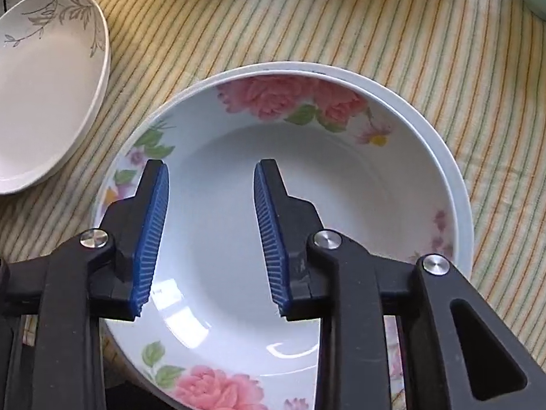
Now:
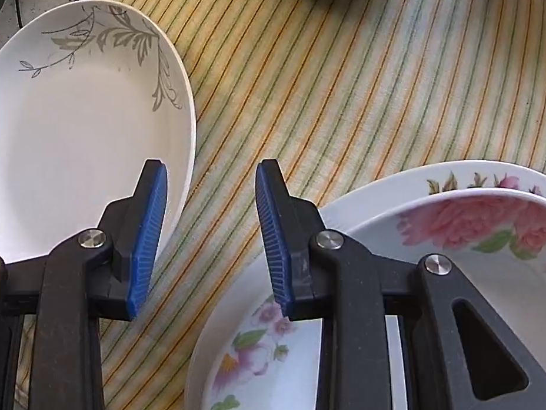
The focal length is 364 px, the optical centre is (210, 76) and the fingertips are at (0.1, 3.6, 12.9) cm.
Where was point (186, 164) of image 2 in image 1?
[100, 77]
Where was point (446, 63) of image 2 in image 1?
[285, 11]
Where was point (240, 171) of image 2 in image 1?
[140, 90]
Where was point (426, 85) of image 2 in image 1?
[268, 26]
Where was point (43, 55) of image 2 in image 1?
[21, 29]
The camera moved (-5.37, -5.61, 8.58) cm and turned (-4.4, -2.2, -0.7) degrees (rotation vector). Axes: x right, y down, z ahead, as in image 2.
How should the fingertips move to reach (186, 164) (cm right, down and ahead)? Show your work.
In image 1: (100, 77)
Lens distortion: small
Without the rotation = (100, 77) rotated by (4.4, 2.2, 0.7) degrees = (115, 48)
Shift in y = 48 - 164 = -116 px
Pixels from centre = 48 - 76 = -28 px
Depth = (focal length × move down - pixels from centre × move ahead) / shift = (364 × (-5.61) - (-28) × 8.58) / (-116) = (-2042.04 - (-240.24)) / (-116) = -1801.8 / (-116) = 15.5 cm
Right of the camera = (x - centre x) × depth / focal length = (186 - 210) × 15.5 / 364 = -1.0 cm
Down from the camera = (y - centre y) × depth / focal length = (164 - 76) × 15.5 / 364 = 3.7 cm
From the fingertips = (right, down, depth) - fingertips = (-1.0, 3.7, 15.5) - (0.1, 3.6, 12.9) = (-1.1, 0.1, 2.6) cm
Between the fingers? no
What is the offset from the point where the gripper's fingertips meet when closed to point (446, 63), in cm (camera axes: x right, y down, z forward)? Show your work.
In image 1: (285, 11)
Lens distortion: too large to triangulate
Estimated depth ≈ 15.1 cm
Right of the camera ≈ 11.5 cm
Down from the camera ≈ -0.6 cm
From the fingertips = (right, down, depth) - fingertips = (11.5, -0.6, 15.1) - (0.1, 3.6, 12.9) = (11.4, -4.2, 2.2) cm
Between the fingers? no
